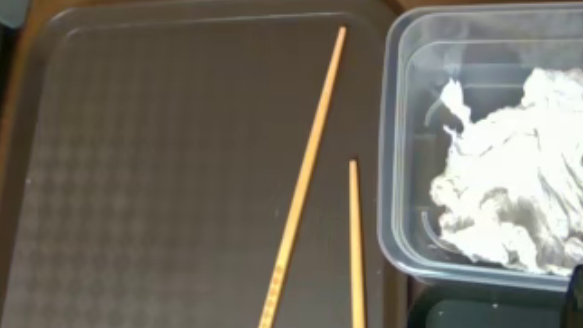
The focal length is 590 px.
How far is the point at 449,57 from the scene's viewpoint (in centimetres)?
35.1

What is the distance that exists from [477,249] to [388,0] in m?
0.179

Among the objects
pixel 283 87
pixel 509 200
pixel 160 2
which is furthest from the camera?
pixel 160 2

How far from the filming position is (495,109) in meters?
0.362

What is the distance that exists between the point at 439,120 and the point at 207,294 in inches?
7.37

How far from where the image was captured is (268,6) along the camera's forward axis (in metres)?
0.423

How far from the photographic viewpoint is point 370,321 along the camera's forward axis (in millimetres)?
367

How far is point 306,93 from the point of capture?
40.6 cm

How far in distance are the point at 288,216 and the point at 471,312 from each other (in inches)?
4.86

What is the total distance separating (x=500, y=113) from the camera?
348 mm

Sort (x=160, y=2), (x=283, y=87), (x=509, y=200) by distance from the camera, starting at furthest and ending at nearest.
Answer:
(x=160, y=2), (x=283, y=87), (x=509, y=200)

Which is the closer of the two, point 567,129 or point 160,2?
point 567,129

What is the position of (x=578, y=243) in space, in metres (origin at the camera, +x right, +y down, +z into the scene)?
(0.157, 0.043, 0.335)

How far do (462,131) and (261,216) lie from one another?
14.0cm

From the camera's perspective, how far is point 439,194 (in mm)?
353

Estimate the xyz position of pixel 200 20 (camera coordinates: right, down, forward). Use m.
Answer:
(-0.070, -0.109, 0.435)

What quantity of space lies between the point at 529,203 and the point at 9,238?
1.183ft

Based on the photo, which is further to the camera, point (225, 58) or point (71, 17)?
point (71, 17)

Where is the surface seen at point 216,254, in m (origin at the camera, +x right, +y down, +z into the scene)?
(-0.051, 0.059, 0.399)

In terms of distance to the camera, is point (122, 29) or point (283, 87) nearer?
point (283, 87)

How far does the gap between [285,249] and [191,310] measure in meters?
0.075

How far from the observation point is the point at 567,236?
33.7 cm

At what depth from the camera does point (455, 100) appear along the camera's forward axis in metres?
0.366
